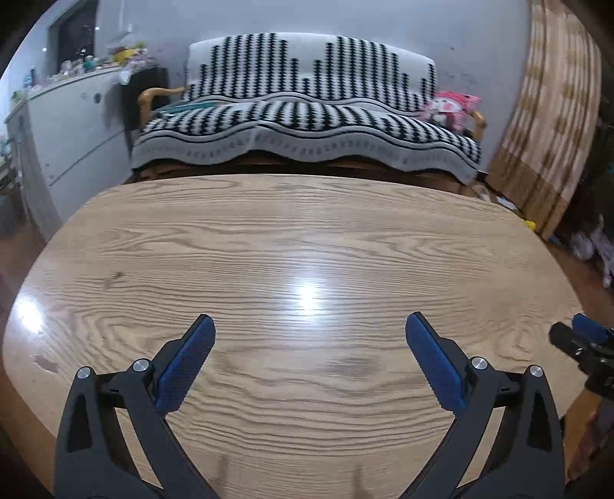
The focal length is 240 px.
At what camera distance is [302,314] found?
23.5 cm

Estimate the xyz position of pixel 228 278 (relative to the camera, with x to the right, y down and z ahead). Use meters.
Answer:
(-0.091, 0.035, 0.262)

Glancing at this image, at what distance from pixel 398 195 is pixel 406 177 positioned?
23.61 inches

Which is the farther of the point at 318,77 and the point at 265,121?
the point at 318,77

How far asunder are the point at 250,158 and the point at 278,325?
2.577 ft

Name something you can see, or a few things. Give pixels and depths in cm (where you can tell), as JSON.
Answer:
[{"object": "black-and-white throw", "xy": [299, 126], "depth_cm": 80.2}, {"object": "wooden table", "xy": [268, 238], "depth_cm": 31.8}, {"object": "white cabinet", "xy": [76, 126]}]

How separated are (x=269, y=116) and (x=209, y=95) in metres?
0.624

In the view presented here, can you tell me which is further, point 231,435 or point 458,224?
point 458,224

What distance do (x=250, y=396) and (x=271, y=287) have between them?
0.122 metres

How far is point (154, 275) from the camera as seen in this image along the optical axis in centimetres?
25.4

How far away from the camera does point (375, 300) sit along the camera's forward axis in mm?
252

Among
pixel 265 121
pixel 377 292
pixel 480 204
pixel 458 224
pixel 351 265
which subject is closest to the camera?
pixel 377 292

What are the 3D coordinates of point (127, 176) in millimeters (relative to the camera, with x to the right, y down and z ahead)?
(-1205, -480, 1181)

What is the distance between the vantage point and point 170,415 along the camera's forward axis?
141mm

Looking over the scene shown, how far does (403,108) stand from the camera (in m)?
1.158

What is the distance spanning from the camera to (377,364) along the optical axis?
19.7 centimetres

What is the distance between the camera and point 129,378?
53 millimetres

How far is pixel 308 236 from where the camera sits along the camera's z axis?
1.064ft
